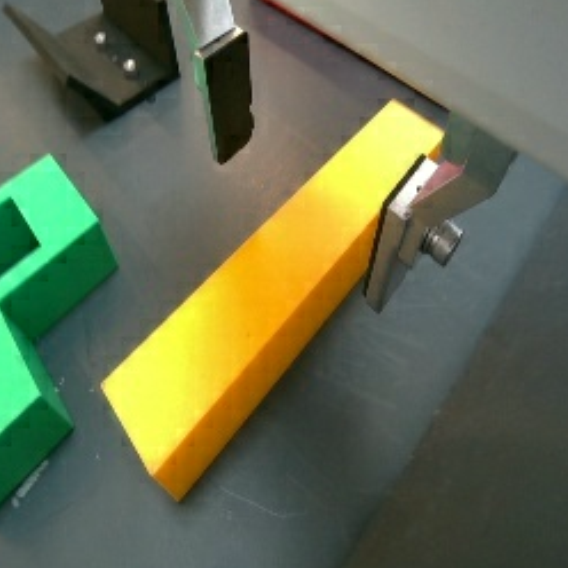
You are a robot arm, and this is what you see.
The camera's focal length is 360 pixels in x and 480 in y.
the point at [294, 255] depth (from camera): 16.8 centimetres
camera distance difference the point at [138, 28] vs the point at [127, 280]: 9.3 centimetres
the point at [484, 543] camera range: 11.3 centimetres
